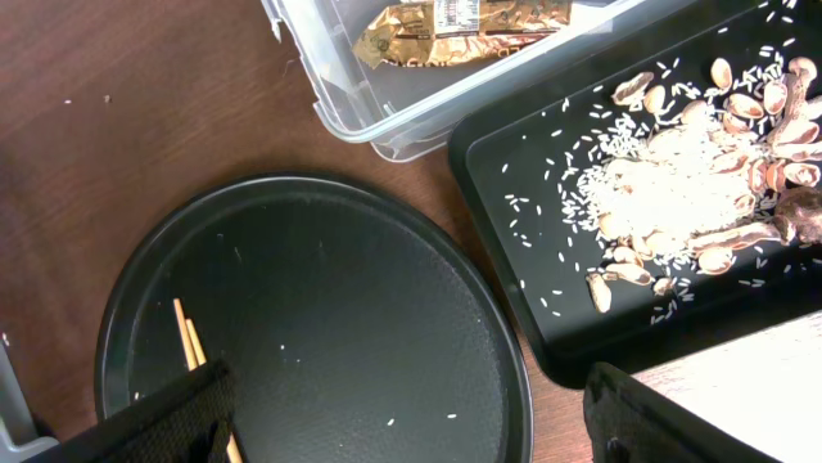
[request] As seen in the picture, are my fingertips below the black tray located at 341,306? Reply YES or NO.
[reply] YES
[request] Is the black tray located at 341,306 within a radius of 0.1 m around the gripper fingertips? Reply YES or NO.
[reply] NO
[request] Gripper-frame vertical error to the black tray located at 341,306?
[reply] 0.118 m down
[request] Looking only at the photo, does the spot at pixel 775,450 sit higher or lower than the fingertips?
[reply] lower
